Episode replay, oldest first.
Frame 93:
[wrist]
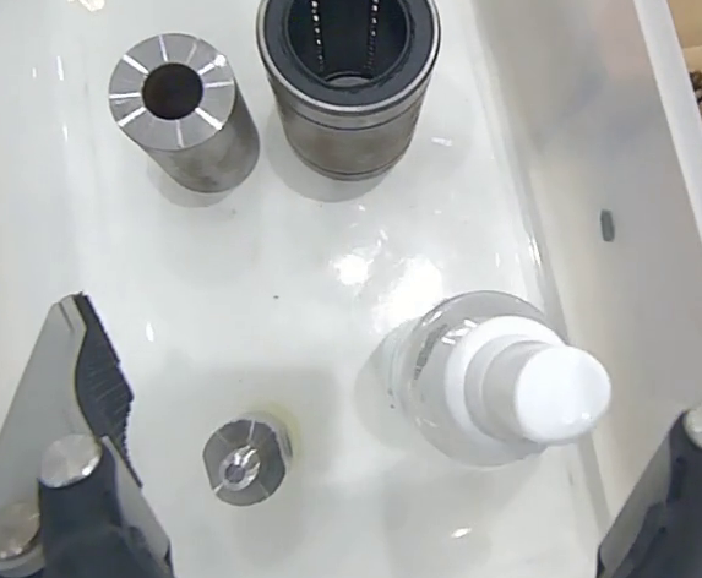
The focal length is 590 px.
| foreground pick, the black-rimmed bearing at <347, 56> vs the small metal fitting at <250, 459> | the small metal fitting |
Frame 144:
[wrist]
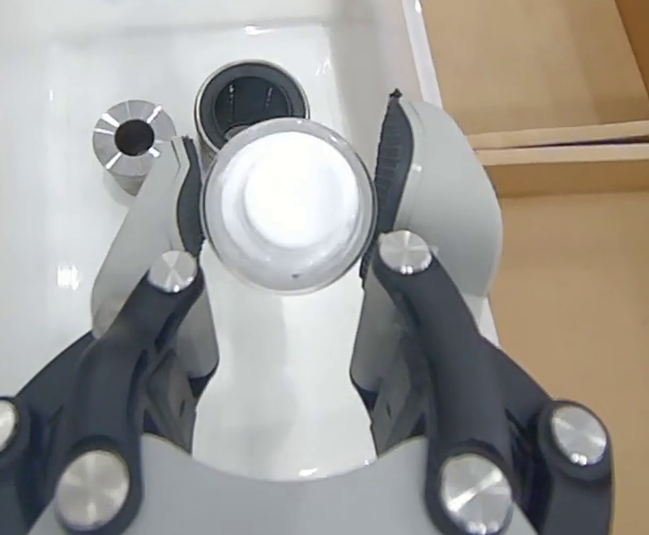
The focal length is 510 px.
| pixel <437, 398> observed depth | 75 mm |
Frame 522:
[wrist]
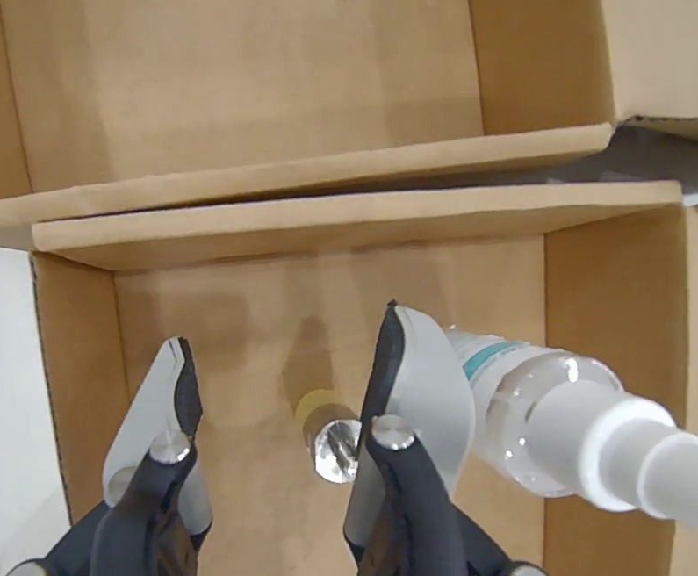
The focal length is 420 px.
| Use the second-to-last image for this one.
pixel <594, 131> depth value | 247 mm |
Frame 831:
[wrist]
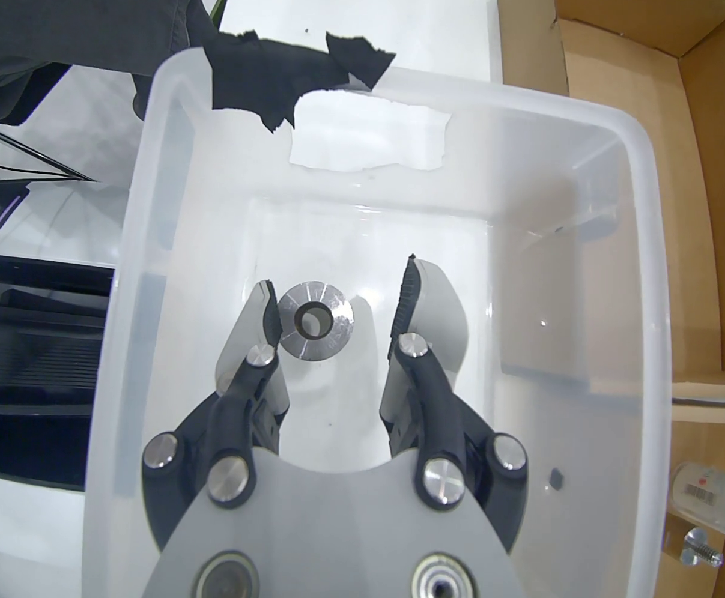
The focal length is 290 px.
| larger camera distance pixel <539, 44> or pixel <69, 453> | pixel <69, 453> |
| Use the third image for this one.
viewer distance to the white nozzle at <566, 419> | 96 mm |
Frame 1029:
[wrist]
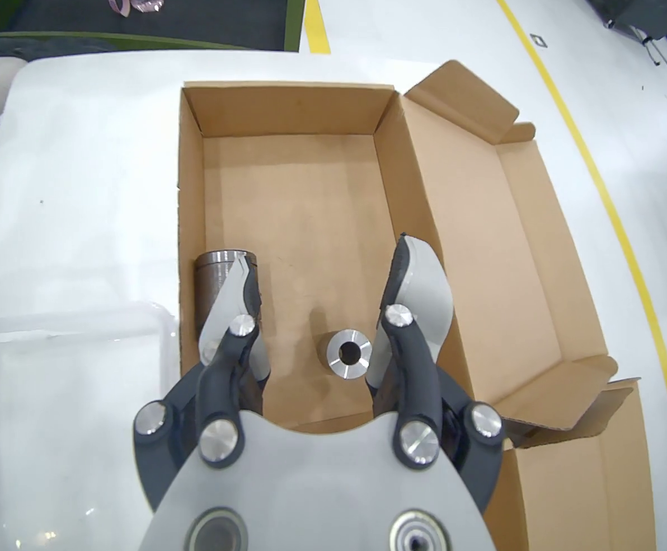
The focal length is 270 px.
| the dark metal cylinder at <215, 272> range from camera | 210 mm |
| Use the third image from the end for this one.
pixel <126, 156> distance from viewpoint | 174 mm |
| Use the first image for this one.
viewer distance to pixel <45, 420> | 98 mm |
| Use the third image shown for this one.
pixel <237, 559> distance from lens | 182 mm |
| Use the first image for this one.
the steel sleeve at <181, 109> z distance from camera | 190 mm |
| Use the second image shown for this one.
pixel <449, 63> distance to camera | 308 mm |
